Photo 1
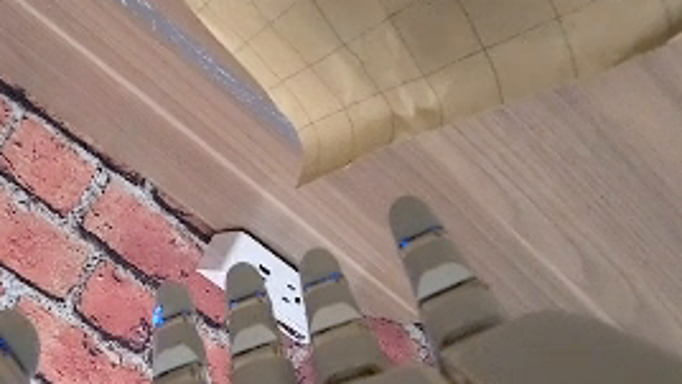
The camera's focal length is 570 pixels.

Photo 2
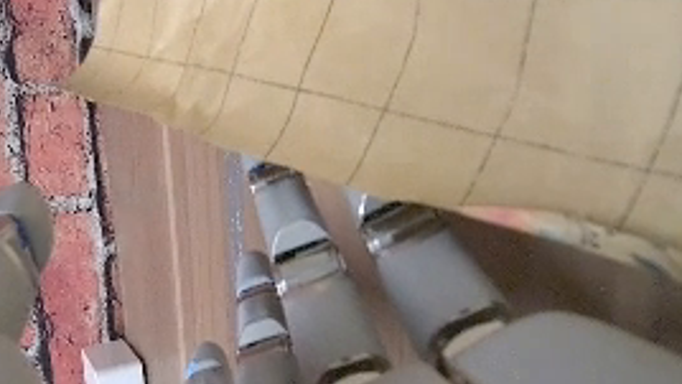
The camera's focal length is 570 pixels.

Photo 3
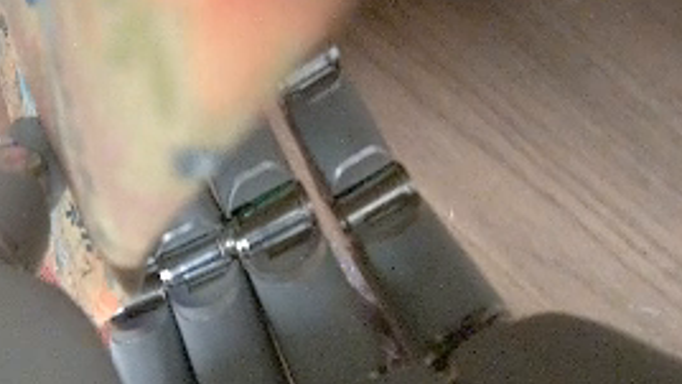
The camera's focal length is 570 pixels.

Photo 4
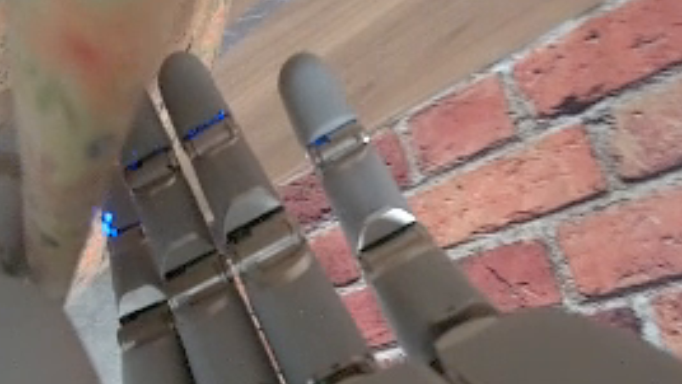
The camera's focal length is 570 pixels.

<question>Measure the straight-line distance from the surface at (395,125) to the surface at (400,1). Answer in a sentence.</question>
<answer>Going straight from the surface at (395,125) to the surface at (400,1) covers 192 mm.</answer>
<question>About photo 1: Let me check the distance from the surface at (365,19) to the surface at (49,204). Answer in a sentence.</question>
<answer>The distance from the surface at (365,19) to the surface at (49,204) is 405 mm.</answer>
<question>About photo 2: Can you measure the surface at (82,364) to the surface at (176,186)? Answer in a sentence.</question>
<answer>The real-world distance between the surface at (82,364) and the surface at (176,186) is approximately 260 mm.</answer>
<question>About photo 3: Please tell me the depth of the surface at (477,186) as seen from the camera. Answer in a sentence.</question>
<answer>The camera sees the surface at (477,186) at a depth of 227 mm.</answer>
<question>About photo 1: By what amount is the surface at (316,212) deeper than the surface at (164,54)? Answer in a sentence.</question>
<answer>Relative to the camera, the surface at (316,212) is deeper than the surface at (164,54) by 98 mm.</answer>
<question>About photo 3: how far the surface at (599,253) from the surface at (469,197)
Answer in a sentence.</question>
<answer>Measured in 3D, the distance from the surface at (599,253) to the surface at (469,197) is 42 mm.</answer>
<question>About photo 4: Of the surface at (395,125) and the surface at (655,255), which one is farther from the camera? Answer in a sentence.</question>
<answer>Between the surface at (395,125) and the surface at (655,255), the one that lies farther from the camera is the surface at (395,125).</answer>
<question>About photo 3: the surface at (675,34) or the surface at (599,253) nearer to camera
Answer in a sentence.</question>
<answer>Between the surface at (675,34) and the surface at (599,253), the lens is nearest to the surface at (675,34).</answer>
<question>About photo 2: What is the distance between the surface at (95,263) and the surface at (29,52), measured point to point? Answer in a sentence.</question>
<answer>As the crow flies, the surface at (95,263) to the surface at (29,52) is 189 mm.</answer>
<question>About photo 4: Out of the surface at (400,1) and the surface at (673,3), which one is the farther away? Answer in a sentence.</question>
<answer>As for the surface at (400,1) and the surface at (673,3), the farther away is the surface at (673,3).</answer>
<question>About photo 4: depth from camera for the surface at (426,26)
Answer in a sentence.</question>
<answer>The estimated depth of the surface at (426,26) from the camera is 482 mm.</answer>
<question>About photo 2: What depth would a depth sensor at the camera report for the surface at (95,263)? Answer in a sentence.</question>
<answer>In camera coordinates, the surface at (95,263) has a depth of 512 mm.</answer>
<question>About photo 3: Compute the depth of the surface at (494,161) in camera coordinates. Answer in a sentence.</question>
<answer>The surface at (494,161) lies at roughly 216 mm from the camera.</answer>
